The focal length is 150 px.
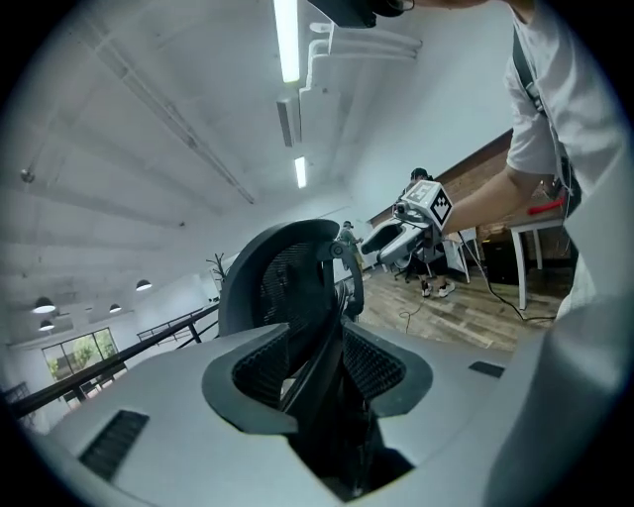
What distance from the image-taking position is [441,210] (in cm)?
22.9

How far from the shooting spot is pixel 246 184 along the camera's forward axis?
12.072ft

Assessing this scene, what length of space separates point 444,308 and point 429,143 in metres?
2.421

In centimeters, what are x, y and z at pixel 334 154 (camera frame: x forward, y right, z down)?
(363.5, 47.8, -262.8)

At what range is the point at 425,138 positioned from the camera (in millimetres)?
1711

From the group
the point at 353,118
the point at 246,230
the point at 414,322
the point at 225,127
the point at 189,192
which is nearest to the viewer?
the point at 414,322

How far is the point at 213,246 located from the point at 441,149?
6.283 m

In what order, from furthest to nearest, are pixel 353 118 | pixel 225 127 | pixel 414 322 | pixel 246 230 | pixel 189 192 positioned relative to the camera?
pixel 246 230
pixel 189 192
pixel 353 118
pixel 225 127
pixel 414 322

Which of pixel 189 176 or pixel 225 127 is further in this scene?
pixel 189 176

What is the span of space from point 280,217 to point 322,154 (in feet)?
7.787

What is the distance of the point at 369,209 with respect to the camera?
14.635 feet

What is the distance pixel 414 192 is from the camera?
10.67 inches

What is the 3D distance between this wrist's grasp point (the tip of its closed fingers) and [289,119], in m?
2.586

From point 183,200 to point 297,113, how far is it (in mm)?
3573

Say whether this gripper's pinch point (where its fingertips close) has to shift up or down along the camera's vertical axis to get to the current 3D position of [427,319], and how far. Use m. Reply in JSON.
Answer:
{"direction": "down", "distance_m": 0.750}

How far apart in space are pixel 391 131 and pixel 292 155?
2275 millimetres

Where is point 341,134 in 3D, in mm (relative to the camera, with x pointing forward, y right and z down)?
(2872, 559, -2680)

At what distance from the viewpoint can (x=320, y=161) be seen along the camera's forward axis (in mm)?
3800

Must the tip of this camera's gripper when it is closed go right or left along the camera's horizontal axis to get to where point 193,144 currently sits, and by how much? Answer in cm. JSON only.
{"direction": "left", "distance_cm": 204.4}

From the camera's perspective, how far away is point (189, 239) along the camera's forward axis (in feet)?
14.255

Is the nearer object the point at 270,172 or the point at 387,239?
the point at 387,239

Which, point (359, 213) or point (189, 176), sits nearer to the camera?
point (189, 176)

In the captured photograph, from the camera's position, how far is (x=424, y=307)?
1683mm

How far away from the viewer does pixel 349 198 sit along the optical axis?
17.025ft

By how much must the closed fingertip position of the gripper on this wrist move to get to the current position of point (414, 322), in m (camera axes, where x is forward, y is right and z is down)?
(1.410, 1.172, 0.802)

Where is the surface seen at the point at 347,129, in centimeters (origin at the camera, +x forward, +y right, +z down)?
(274.4, 67.7, -272.4)

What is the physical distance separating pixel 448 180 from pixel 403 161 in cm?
96.7
